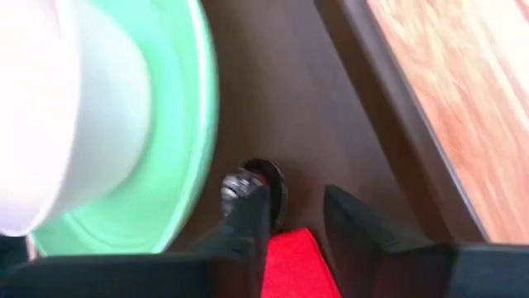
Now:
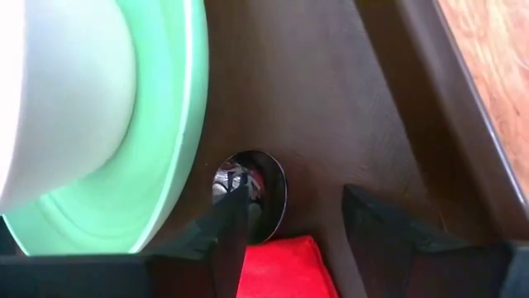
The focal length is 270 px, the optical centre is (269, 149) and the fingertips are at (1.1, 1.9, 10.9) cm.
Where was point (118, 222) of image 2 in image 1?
[136, 232]
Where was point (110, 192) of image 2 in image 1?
[127, 206]
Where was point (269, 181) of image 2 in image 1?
[272, 183]
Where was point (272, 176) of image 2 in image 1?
[274, 178]
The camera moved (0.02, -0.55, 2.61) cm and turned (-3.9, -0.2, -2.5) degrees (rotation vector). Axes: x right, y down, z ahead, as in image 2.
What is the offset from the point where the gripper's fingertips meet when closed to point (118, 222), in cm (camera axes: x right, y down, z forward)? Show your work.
Match in image 1: (136, 232)
Lens distortion: small
With the camera's turn undone = (136, 232) rotated by (3.9, 0.2, 2.5) degrees = (136, 206)
Parallax in x = 136 − 118 = 18 px
Pixels from centre = 136 − 269 = -133 px
Depth = (focal length × move right − pixels from centre × move ahead) / parallax = (270 × 0.02 − (-133) × 2.61) / 18 = (5.4 − (-347.13)) / 18 = 352.53 / 18 = 19.6 cm
Right of the camera = (x − centre x) × depth / focal length = (118 − 269) × 19.6 / 270 = -11.0 cm
Down from the camera = (y − centre y) × depth / focal length = (222 − 149) × 19.6 / 270 = 5.3 cm
From the fingertips = (right, down, depth) − fingertips = (-11.0, 5.3, 19.6) − (1.1, 1.9, 10.9) = (-12.1, 3.4, 8.7) cm
Would closing now pinch that exact spot? no
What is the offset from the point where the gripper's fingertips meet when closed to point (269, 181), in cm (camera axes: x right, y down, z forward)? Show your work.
Match in image 1: (272, 183)
Lens distortion: small
With the camera's turn undone = (272, 183) rotated by (3.9, 0.2, 2.5) degrees = (272, 165)
Parallax in y = 165 − 181 = -16 px
Pixels from centre = 165 − 149 = 16 px
Depth = (focal length × move down − pixels from centre × move ahead) / parallax = (270 × (-0.55) − 16 × 2.61) / (-16) = (-148.5 − 41.76) / (-16) = -190.26 / (-16) = 11.9 cm
Right of the camera = (x − centre x) × depth / focal length = (269 − 269) × 11.9 / 270 = 0.0 cm
Down from the camera = (y − centre y) × depth / focal length = (181 − 149) × 11.9 / 270 = 1.4 cm
From the fingertips = (right, down, depth) − fingertips = (0.0, 1.4, 11.9) − (1.1, 1.9, 10.9) = (-1.1, -0.5, 1.0) cm
Would closing now pinch that exact spot? maybe
